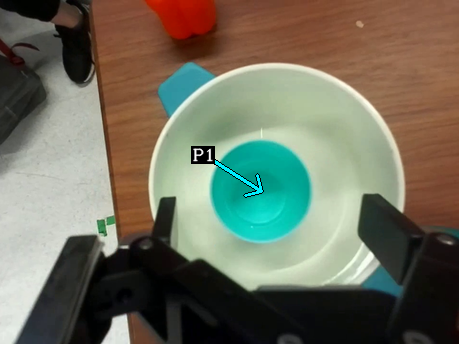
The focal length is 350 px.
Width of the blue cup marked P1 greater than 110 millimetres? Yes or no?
no
